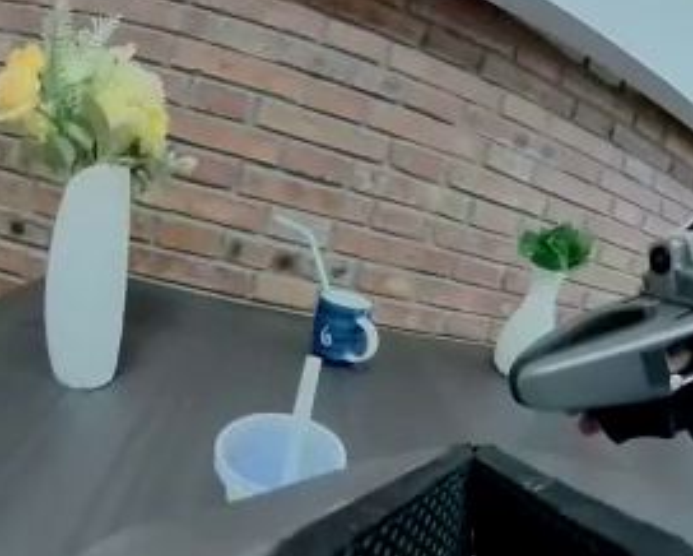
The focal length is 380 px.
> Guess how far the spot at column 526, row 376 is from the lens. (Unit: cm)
16.9 cm.
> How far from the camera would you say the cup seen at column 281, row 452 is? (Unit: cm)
25.6 cm.
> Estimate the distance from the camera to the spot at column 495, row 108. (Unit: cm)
69.3 cm.
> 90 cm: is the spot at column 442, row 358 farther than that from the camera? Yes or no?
No.
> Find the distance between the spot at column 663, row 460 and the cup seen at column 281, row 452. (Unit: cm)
51.7 cm.
